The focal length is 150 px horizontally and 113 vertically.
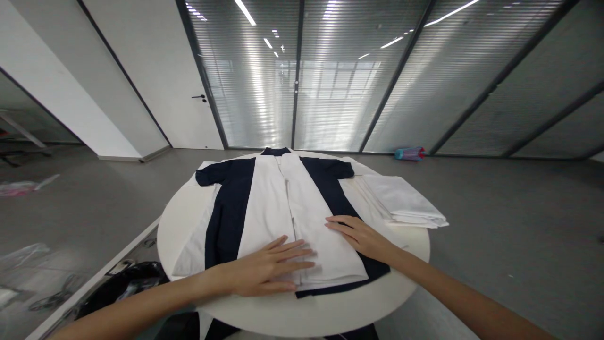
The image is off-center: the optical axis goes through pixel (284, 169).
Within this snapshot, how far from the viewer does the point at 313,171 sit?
664 mm

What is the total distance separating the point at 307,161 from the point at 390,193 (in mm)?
378

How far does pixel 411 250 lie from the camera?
34.8 cm

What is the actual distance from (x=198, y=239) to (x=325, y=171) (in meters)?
0.534

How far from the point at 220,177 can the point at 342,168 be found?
0.525 metres

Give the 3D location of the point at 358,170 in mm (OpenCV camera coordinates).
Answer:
(326, 4, 658)

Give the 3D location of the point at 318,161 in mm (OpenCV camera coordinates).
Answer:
(161, -52, 712)

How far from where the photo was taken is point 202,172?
0.638 m

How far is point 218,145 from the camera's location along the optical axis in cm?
241.4

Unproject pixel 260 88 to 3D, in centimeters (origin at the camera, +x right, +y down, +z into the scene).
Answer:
(-58.9, -263.2, 363.9)

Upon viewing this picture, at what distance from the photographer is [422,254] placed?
340 millimetres

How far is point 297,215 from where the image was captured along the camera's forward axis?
1.363 ft

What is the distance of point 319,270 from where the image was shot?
11.90 inches

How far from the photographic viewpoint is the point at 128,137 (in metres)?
2.029

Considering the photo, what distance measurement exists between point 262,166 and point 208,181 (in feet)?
0.759

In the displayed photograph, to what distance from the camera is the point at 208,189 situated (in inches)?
21.47
